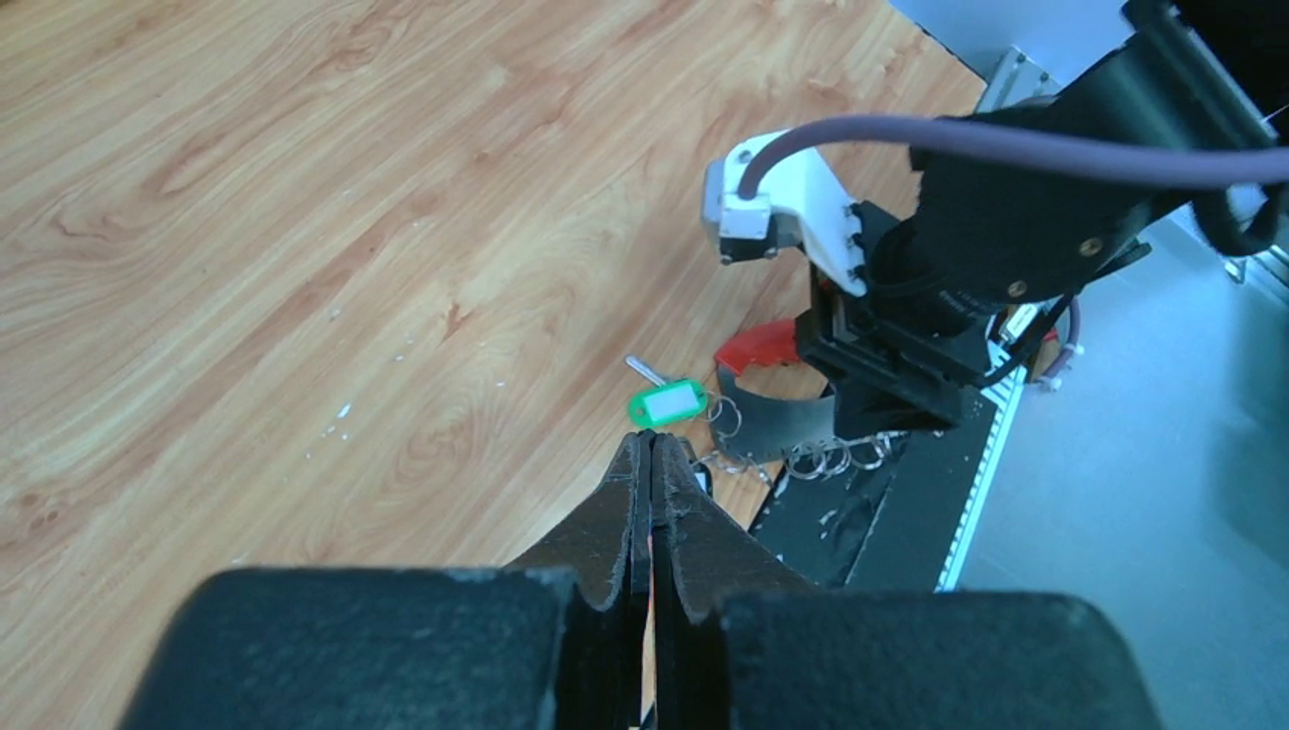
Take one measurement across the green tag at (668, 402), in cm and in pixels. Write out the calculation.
Physical size: about 4.8 cm
Endpoints: (630, 414), (706, 392)
Apparent size = sqrt((706 - 630)^2 + (414 - 392)^2) = 79 px
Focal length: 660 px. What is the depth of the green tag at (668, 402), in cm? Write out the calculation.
Depth = focal length * physical size / apparent size = 660 * 4.8 / 79 = 40.1 cm
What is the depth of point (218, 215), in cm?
34.0
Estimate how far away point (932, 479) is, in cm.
42.4
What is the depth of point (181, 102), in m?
0.354
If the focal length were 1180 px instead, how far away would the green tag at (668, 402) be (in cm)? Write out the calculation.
Depth = focal length * physical size / apparent size = 1180 * 4.8 / 79 = 71.7 cm
